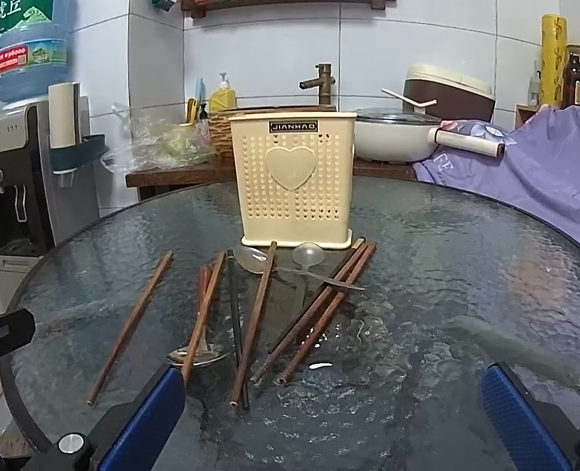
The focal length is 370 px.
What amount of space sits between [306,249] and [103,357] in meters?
0.238

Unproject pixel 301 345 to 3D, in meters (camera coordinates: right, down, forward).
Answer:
(0.008, 0.082, 0.270)

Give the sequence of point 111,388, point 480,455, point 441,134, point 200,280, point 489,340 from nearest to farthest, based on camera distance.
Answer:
point 480,455, point 111,388, point 489,340, point 200,280, point 441,134

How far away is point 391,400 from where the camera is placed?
8.24 inches

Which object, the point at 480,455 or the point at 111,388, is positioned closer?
the point at 480,455

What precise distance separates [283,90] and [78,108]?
73.8cm

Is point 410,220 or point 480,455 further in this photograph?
point 410,220

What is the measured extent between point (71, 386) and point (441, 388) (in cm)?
26.5

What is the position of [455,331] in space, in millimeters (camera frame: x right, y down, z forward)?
(133, 77, 270)

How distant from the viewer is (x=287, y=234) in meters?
0.443

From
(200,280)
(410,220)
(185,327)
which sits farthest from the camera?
(410,220)

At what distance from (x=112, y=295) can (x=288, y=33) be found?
1.183 meters

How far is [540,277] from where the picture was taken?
0.339 meters

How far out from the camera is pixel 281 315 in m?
0.309

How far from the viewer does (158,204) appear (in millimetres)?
664

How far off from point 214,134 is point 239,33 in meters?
0.521

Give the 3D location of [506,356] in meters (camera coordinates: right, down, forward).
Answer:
(0.162, 0.090, 0.232)

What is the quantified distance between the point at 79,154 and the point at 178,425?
0.880 metres

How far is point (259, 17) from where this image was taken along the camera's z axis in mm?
1195

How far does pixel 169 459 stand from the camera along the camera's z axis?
0.563ft

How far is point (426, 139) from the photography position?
0.869m

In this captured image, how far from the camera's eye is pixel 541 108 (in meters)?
0.950

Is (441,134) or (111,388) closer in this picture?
(111,388)
